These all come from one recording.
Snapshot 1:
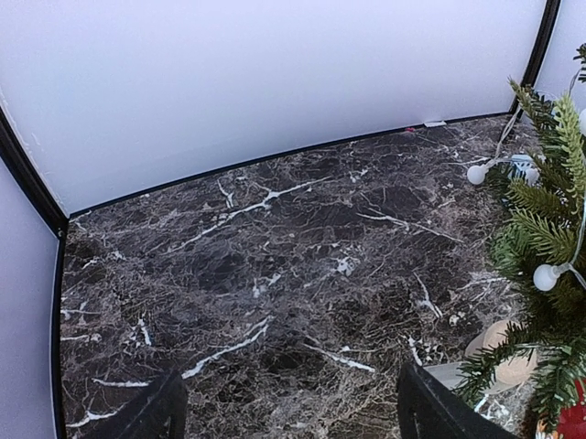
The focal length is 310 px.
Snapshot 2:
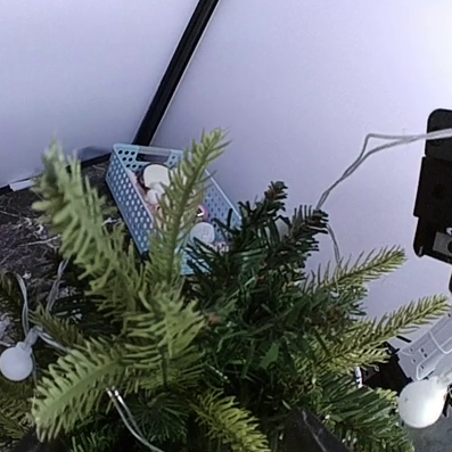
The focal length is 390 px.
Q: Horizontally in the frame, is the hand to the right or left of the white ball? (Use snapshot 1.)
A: left
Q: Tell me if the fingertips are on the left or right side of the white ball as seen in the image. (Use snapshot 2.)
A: right
